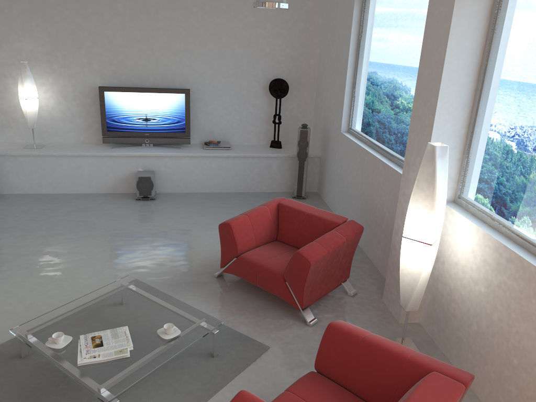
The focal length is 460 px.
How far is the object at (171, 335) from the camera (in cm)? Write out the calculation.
Edge pixels: (159, 336), (178, 328)
Real span ~ 15.2 cm
Span in pixels = sqrt((178 - 159)**2 + (336 - 328)**2) = 21 px
Distance from the camera = focal length * real span / span in pixels = 460 * 15.2 / 21 = 333.0 cm
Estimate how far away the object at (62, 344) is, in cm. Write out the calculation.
Edge pixels: (46, 341), (70, 341)
Real span ~ 17.6 cm
Span in pixels = 70 - 46 = 24 px
Distance from the camera = focal length * real span / span in pixels = 460 * 17.6 / 24 = 337.3 cm
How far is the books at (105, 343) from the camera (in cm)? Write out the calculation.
Edge pixels: (78, 351), (132, 340)
Real span ~ 39.5 cm
Span in pixels = sqrt((132 - 78)**2 + (351 - 340)**2) = 55 px
Distance from the camera = focal length * real span / span in pixels = 460 * 39.5 / 55 = 330.4 cm
